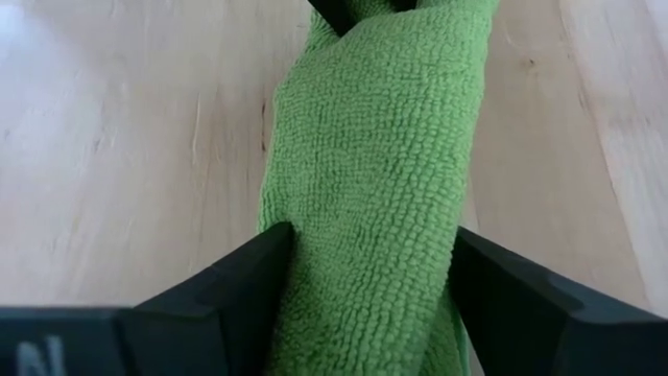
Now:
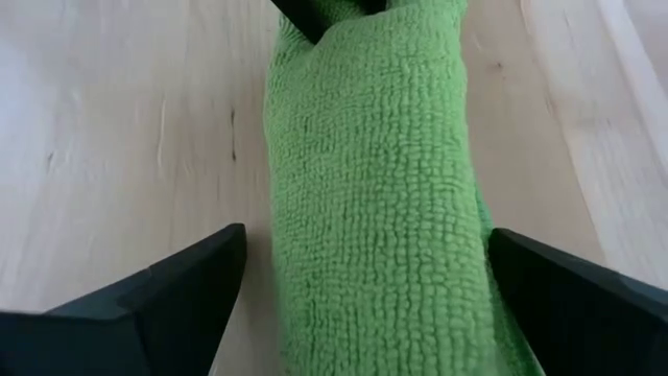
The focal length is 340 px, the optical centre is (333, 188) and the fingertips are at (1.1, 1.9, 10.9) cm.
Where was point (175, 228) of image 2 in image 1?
[206, 216]
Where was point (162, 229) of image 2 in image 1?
[193, 216]
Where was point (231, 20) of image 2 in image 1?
[264, 14]
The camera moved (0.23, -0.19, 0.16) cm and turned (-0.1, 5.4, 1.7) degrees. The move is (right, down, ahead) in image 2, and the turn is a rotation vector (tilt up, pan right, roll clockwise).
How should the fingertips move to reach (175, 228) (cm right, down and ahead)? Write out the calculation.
Match in image 1: (206, 216)
Lens distortion: small
Without the rotation = (206, 216) rotated by (0.1, -5.4, -1.7) degrees = (169, 221)
Disparity in y = 221 - 228 = -7 px, too small to triangulate
Depth by eye: about 10.5 cm
Right of the camera = (x - centre x) * depth / focal length = (175 - 333) * 10.5 / 340 = -4.9 cm
Down from the camera = (y - centre y) * depth / focal length = (228 - 188) * 10.5 / 340 = 1.2 cm
Offset = (right, down, depth) - fingertips = (-4.9, 1.2, 10.5) - (1.1, 1.9, 10.9) = (-6.0, -0.7, -0.4) cm
Between the fingers? no
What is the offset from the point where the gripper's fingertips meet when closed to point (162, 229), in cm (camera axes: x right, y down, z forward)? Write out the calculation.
Match in image 1: (193, 216)
Lens distortion: small
Without the rotation = (193, 216) rotated by (0.1, -5.4, -1.7) degrees = (155, 221)
Disparity in y = 221 - 229 = -8 px, too small to triangulate
Depth by eye: about 10.5 cm
Right of the camera = (x - centre x) * depth / focal length = (162 - 333) * 10.5 / 340 = -5.3 cm
Down from the camera = (y - centre y) * depth / focal length = (229 - 188) * 10.5 / 340 = 1.3 cm
Offset = (right, down, depth) - fingertips = (-5.3, 1.3, 10.5) - (1.1, 1.9, 10.9) = (-6.4, -0.6, -0.4) cm
Between the fingers? no
